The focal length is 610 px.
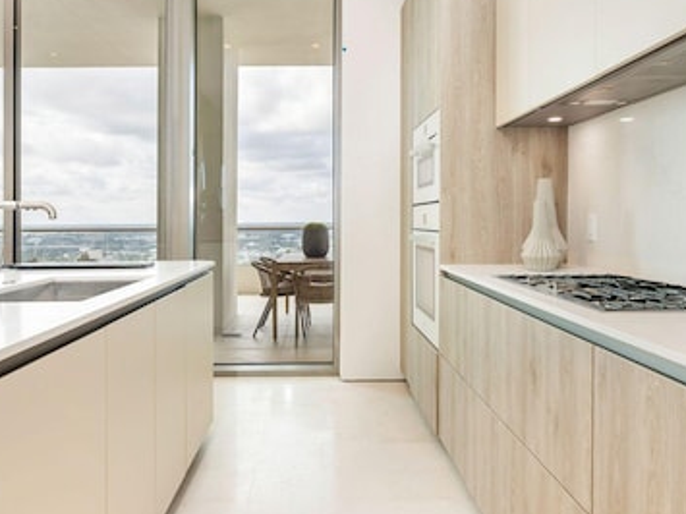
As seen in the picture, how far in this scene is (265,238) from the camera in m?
4.41

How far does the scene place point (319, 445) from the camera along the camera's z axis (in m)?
3.00

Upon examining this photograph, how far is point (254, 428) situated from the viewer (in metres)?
3.24

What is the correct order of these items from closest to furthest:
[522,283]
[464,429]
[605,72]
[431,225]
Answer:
[605,72] < [522,283] < [464,429] < [431,225]

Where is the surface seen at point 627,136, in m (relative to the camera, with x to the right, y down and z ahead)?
(1.05, -0.45, 2.24)

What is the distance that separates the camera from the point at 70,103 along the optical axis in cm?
419

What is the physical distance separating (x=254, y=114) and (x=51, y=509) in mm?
3447

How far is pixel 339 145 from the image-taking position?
4.22 metres

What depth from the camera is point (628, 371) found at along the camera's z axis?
1.14 metres

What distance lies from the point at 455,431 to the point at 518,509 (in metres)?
0.84

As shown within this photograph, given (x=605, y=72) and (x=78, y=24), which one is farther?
(x=78, y=24)

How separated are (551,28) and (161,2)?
306cm

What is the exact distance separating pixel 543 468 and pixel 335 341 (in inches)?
110

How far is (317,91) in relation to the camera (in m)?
4.31

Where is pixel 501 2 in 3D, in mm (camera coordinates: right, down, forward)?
(703, -1129, 2644)

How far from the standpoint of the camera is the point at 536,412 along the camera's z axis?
1636 millimetres

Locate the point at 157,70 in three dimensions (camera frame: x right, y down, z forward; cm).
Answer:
(-129, -130, 417)

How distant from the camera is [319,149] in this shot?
433cm

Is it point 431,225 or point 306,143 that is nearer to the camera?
point 431,225

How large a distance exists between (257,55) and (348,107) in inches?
31.3

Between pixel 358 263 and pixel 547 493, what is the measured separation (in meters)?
2.72

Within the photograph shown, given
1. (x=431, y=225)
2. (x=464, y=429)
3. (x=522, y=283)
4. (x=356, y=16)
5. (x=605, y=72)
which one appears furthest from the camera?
(x=356, y=16)

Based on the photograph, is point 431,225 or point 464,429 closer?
point 464,429
